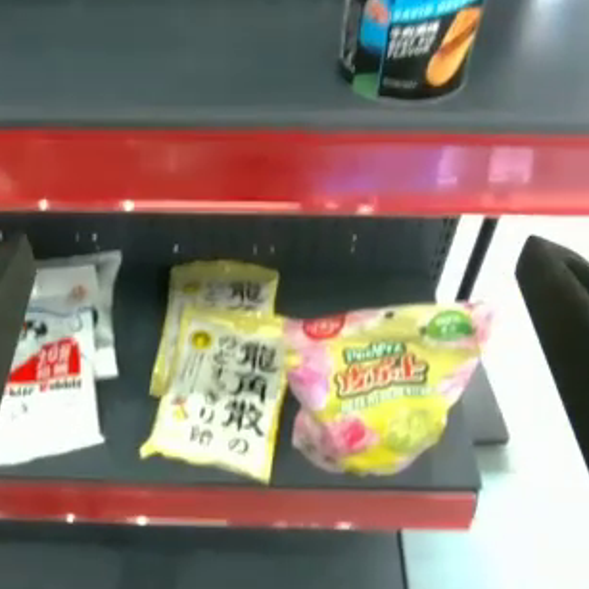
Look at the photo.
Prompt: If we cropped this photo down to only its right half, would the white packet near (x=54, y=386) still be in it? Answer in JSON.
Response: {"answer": "no"}

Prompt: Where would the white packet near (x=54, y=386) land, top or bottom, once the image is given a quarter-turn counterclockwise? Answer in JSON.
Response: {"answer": "bottom"}

